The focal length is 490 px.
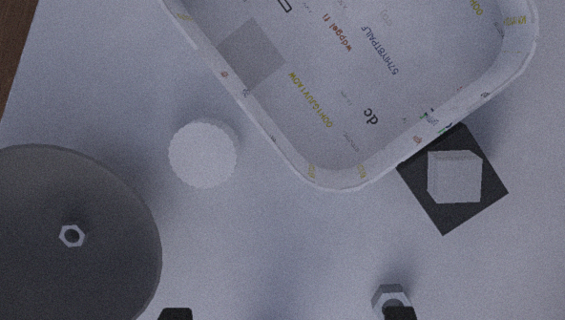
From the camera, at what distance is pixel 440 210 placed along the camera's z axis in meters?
0.366

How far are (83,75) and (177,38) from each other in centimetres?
8.3

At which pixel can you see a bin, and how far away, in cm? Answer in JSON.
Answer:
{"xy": [352, 50], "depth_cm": 39.6}

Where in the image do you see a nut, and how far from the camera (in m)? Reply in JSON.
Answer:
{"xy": [387, 294], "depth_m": 0.428}

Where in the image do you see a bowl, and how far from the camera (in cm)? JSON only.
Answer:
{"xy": [29, 253], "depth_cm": 44.9}

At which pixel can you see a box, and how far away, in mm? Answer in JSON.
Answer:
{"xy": [450, 211], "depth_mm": 365}

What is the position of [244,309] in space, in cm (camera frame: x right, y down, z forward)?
(-3.5, 13.9, 45.8)

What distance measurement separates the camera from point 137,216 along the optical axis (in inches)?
16.83

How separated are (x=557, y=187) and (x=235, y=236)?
0.947ft

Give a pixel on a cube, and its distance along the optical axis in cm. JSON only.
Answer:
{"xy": [454, 176], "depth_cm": 32.8}

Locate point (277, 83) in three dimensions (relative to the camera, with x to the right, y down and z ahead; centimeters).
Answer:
(-0.4, -6.1, 40.6)

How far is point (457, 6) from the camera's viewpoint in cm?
38.3

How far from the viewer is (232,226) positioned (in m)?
0.440

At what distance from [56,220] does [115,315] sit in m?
0.097

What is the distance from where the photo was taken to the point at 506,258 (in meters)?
0.431

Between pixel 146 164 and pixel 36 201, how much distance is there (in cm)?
9.8

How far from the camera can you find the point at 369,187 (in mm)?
424

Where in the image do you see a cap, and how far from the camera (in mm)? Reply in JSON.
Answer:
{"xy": [204, 153], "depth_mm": 399}

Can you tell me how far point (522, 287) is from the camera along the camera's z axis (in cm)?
43.6

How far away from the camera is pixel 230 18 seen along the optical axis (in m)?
0.397
